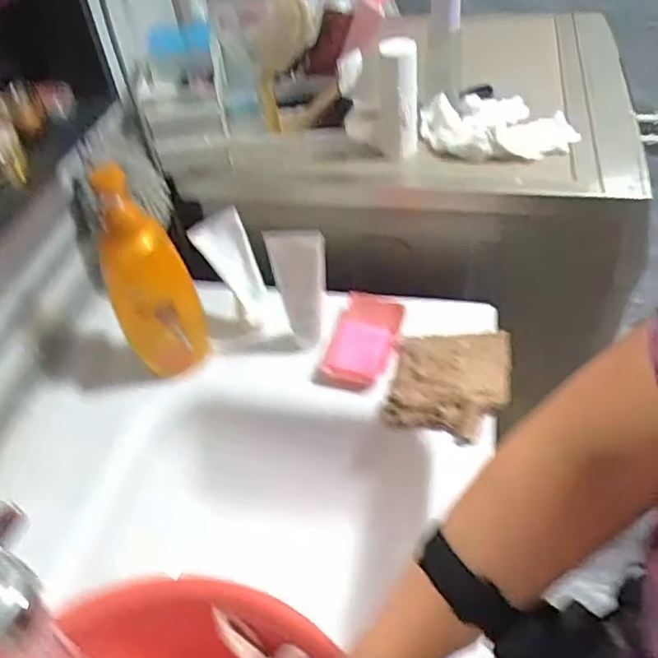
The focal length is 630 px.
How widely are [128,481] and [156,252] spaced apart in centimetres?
30.0

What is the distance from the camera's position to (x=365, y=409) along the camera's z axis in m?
0.699

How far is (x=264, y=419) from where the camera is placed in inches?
28.54

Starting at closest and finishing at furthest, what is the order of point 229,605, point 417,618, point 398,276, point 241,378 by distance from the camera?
point 417,618
point 229,605
point 241,378
point 398,276

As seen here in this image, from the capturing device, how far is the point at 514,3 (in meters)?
1.557

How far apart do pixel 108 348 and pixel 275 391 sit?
0.711 feet

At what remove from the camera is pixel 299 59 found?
2.663ft

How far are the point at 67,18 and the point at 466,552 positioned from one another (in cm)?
55.3

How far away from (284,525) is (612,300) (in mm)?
533

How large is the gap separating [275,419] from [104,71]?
15.87 inches

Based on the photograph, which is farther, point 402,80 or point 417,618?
point 402,80

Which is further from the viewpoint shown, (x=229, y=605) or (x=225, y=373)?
(x=225, y=373)

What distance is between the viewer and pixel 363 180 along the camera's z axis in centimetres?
77.8

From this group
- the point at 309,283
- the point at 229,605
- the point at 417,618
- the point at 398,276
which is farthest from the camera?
the point at 398,276

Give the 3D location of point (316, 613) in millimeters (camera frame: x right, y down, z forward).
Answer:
(-16, 347, 770)

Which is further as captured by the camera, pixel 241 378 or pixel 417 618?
pixel 241 378

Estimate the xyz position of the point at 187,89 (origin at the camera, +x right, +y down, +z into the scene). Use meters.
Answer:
(-0.171, -0.290, 0.764)

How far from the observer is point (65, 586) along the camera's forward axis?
0.759 m

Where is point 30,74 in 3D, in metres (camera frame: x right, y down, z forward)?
(-0.294, -0.251, 0.621)

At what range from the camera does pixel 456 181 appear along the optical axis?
765mm

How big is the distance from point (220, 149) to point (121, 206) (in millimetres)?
223

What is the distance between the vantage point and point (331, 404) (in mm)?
709

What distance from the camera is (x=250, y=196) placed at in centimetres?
81.4
